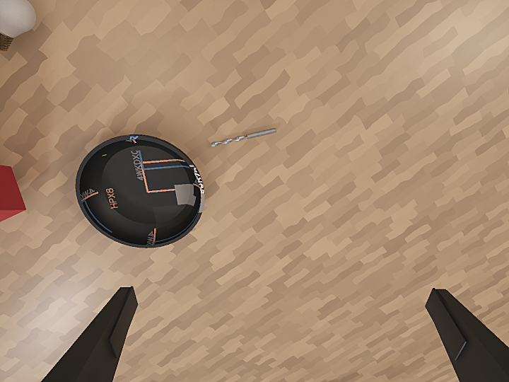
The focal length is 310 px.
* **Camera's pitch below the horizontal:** 65 deg
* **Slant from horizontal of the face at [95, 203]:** 56 deg
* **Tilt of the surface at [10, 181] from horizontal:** 90 deg
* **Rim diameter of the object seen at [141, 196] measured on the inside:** 11 cm
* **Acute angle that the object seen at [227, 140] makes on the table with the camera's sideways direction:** 12 deg
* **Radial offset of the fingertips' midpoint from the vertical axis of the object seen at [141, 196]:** 11 cm
